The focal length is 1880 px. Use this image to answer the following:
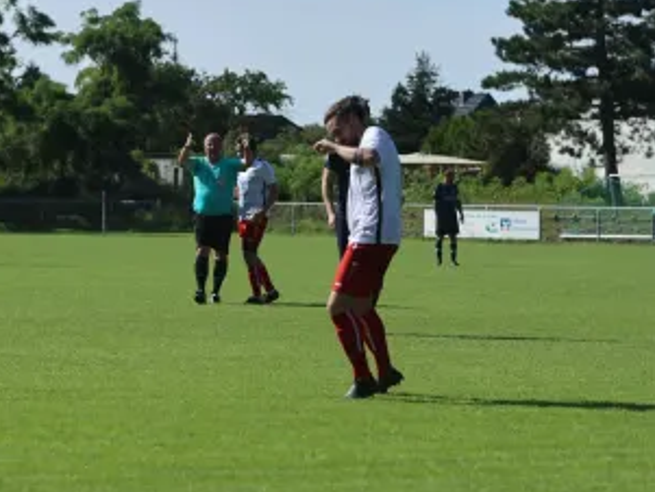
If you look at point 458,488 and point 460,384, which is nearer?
point 458,488

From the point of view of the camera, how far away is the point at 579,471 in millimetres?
8388

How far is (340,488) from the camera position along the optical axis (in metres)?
7.77

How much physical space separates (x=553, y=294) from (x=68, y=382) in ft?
45.7

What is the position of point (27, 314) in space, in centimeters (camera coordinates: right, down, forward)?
(-310, 71, 1936)

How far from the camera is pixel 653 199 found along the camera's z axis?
223 ft

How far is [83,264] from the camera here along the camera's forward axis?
115 feet

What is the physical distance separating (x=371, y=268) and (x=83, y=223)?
2588 inches

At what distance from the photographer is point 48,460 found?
8496 mm

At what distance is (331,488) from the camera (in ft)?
25.5

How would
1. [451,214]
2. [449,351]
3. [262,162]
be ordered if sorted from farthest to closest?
[451,214] > [262,162] > [449,351]

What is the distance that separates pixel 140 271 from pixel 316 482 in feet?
79.1

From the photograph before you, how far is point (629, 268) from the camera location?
36730 mm

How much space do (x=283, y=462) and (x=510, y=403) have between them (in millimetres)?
2938

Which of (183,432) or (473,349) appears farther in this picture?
(473,349)

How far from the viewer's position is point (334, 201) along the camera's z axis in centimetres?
1360

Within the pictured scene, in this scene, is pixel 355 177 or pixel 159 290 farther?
pixel 159 290

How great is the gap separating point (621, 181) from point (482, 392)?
6134cm

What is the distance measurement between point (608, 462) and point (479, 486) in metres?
1.00

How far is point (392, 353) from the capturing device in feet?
49.1

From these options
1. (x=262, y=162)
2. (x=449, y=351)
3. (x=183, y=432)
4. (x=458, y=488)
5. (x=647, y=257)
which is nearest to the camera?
(x=458, y=488)

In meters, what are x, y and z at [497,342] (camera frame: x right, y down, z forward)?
(1.45, 0.83, 16.22)

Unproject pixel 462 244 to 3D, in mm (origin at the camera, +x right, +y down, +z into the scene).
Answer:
(3991, -34, 56003)
